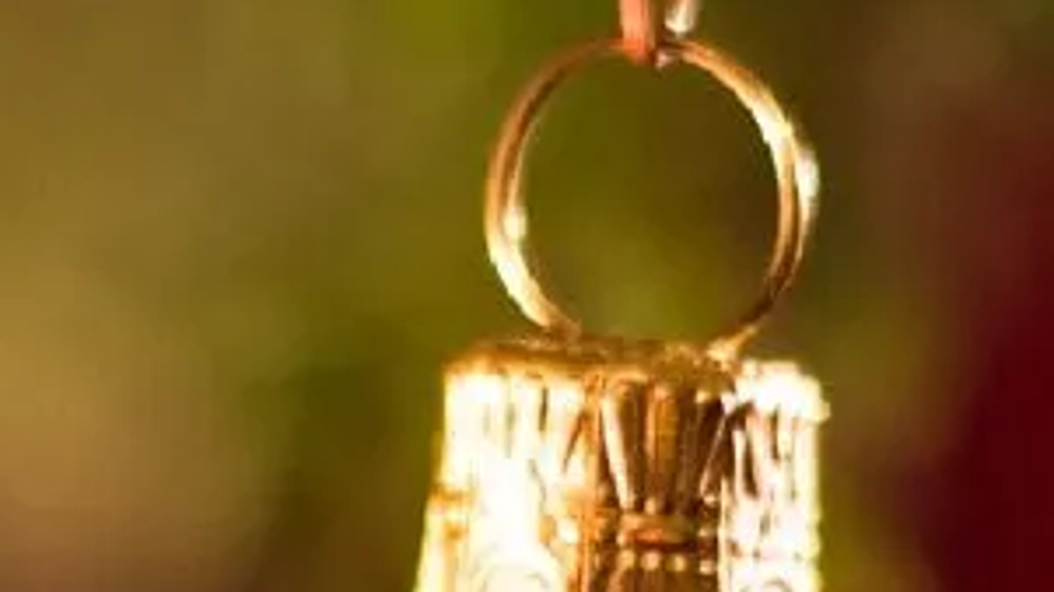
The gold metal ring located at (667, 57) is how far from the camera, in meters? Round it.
0.17 meters
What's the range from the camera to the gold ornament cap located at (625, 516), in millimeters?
161 millimeters
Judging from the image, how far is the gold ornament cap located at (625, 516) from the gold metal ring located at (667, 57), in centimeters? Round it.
2 centimeters
